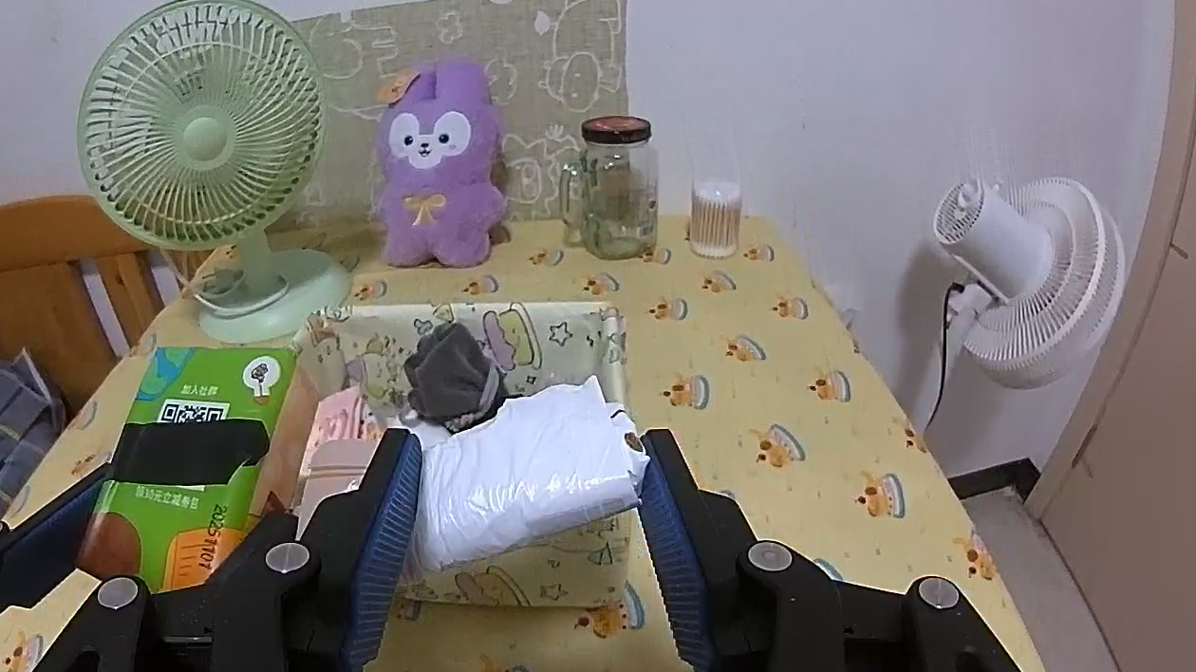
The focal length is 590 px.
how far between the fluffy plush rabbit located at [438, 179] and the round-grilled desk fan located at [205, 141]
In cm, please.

25.7 centimeters

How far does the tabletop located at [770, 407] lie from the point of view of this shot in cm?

39.7 centimeters

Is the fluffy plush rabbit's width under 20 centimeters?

yes

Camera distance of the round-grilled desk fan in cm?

38.8 centimeters

